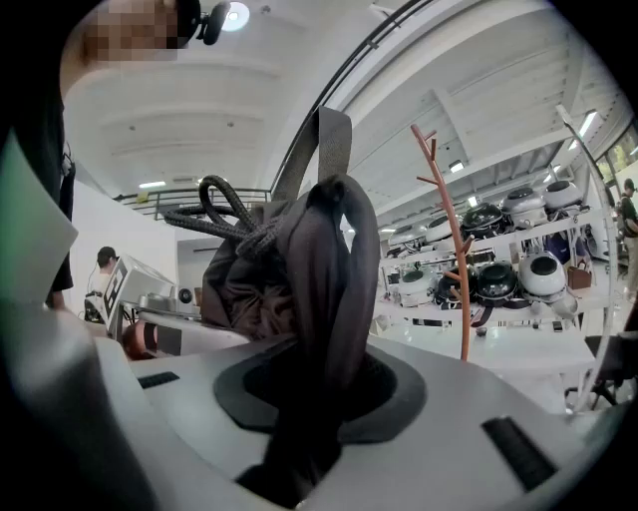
**From the camera's point of view, which is nearer: point (257, 192) or the backpack seen at (329, 289)?**
The backpack seen at (329, 289)

**What's the camera's distance to point (230, 179)? Round it.**
15 feet

**Along the viewing direction, how far away is point (230, 167)? Round it.**
14 feet

**what's the real distance point (230, 179) to the backpack seen at (329, 289)
Round it.**
21 feet

**Give the depth of point (194, 247) relative to the camera. Round it.**
11 feet

**Point (387, 135) is how far from the camera? Round it.**
5 feet

**I want to know how far point (257, 192) is from point (301, 279). Round it.**
16 feet

**How far is point (230, 167) to point (387, 135)? Round it.**
17 feet

